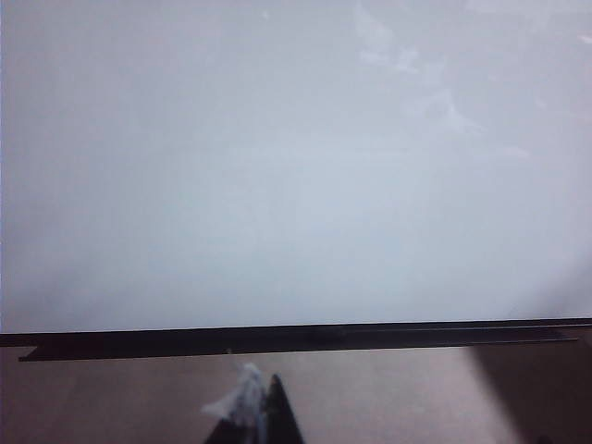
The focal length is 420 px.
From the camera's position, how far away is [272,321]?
475 mm

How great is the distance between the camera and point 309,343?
46.6cm

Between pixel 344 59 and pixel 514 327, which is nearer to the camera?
pixel 344 59

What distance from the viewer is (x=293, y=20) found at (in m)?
0.352

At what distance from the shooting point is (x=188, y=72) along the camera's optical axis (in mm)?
365

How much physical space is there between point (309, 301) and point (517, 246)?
237mm

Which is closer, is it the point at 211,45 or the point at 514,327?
the point at 211,45

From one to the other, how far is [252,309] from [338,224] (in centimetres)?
13.7

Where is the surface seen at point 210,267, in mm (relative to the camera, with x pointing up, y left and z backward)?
(-47, 99, -443)

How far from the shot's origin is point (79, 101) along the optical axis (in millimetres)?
369

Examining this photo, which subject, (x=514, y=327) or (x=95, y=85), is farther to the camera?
(x=514, y=327)

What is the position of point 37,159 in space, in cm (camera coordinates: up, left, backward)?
(5.8, 24.4, -38.6)

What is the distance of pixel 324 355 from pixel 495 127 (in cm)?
28.9

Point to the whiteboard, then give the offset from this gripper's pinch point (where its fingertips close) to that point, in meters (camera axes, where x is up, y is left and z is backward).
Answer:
(277, 186), offset (0.074, 0.017, -0.317)

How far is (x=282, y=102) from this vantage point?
0.379 m

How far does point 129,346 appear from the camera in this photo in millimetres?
447

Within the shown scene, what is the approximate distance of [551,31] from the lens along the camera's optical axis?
371 millimetres

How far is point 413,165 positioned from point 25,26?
1.177 feet
